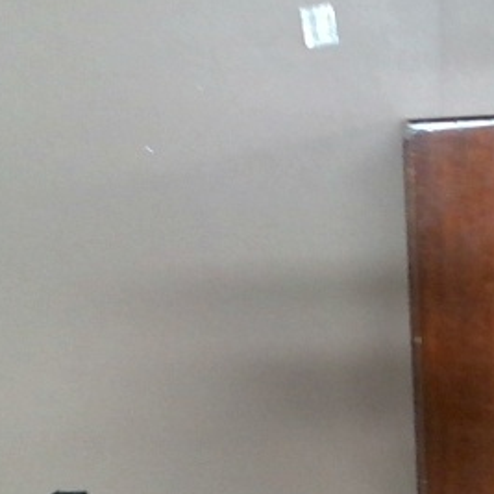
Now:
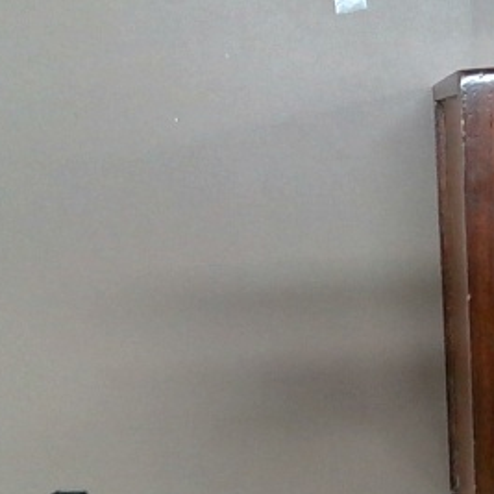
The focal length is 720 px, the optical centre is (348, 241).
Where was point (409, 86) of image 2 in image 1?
[378, 119]
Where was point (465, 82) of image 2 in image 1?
[414, 131]
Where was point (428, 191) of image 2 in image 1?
[397, 222]
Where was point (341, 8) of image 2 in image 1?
[311, 42]
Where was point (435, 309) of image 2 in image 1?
[404, 338]
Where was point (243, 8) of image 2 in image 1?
[215, 41]
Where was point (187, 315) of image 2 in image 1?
[160, 341]
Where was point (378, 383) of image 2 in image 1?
[347, 410]
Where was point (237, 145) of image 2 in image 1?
[209, 175]
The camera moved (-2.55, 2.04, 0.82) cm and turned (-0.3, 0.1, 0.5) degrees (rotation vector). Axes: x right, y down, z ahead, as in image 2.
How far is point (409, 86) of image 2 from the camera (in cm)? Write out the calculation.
Same point in image 1: (378, 119)
Lens distortion: small
With the camera's turn undone = (378, 119) rotated by (0.3, -0.1, -0.5) degrees = (376, 115)
Parallax in x = 376 - 409 = -33 px
Pixels from centre = 376 - 348 = 28 px
Depth = (focal length * move right - pixels from centre * move ahead) / parallax = (720 * (-2.55) - 28 * 0.82) / (-33) = (-1836 - 22.96) / (-33) = -1858.96 / (-33) = 56.3 cm
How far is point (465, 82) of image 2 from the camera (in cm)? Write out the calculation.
Same point in image 1: (414, 131)
Lens distortion: small
With the camera's turn undone = (414, 131) rotated by (0.3, -0.1, -0.5) degrees = (412, 127)
Parallax in x = 412 - 465 = -53 px
Pixels from centre = 412 - 348 = 64 px
Depth = (focal length * move right - pixels from centre * move ahead) / parallax = (720 * (-2.55) - 64 * 0.82) / (-53) = (-1836 - 52.48) / (-53) = -1888.48 / (-53) = 35.6 cm
